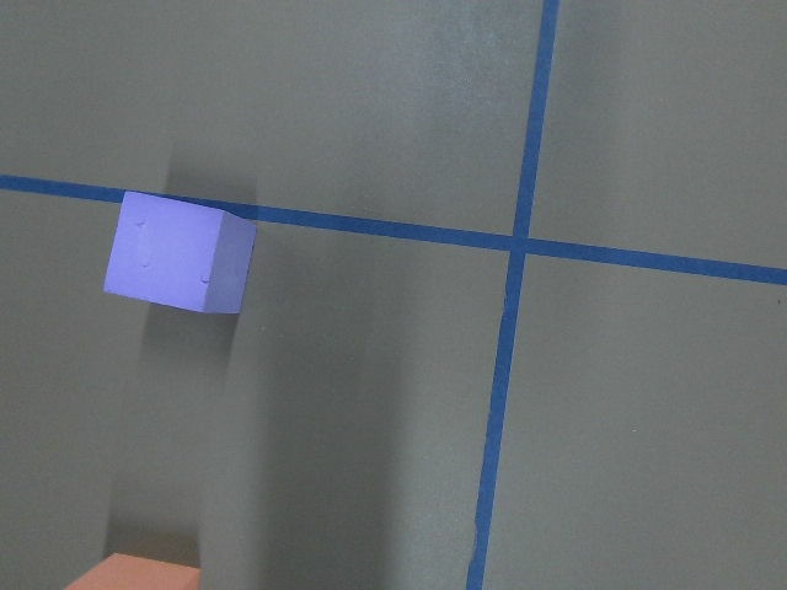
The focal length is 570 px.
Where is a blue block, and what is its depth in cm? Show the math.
Position in the image: (181, 255)
Edges: (114, 240), (248, 268)
Apparent size = √((248 − 114)² + (268 − 240)²) = 137 px
Real size ≈ 8.1 cm
Distance from the camera = focal length × real size ÷ apparent size = 570 × 8.1 ÷ 137 = 33.7 cm
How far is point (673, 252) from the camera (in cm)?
35.9
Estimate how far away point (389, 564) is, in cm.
36.3
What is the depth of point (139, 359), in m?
0.383
